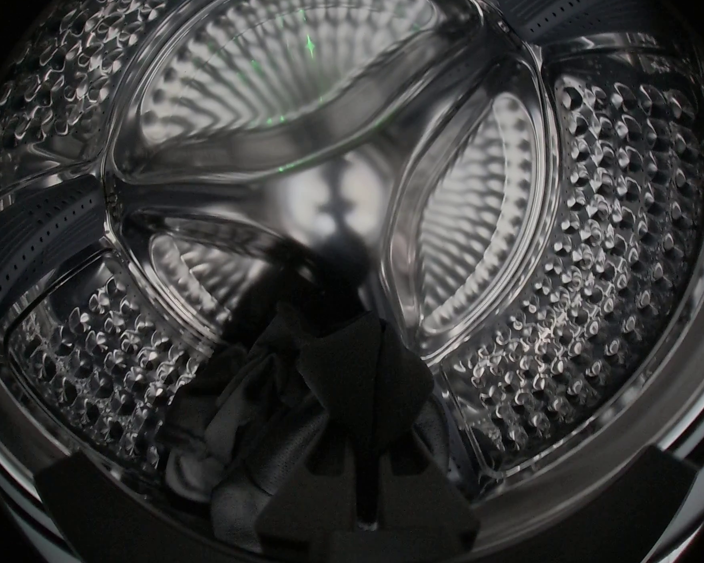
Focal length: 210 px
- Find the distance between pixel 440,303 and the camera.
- ~25.3 cm
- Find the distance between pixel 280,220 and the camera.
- ~15.1 cm
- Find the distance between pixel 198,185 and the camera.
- ~13.4 cm
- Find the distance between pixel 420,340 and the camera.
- ~26.6 cm
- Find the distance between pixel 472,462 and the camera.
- ~15.3 cm
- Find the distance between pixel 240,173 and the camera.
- ~12.8 cm
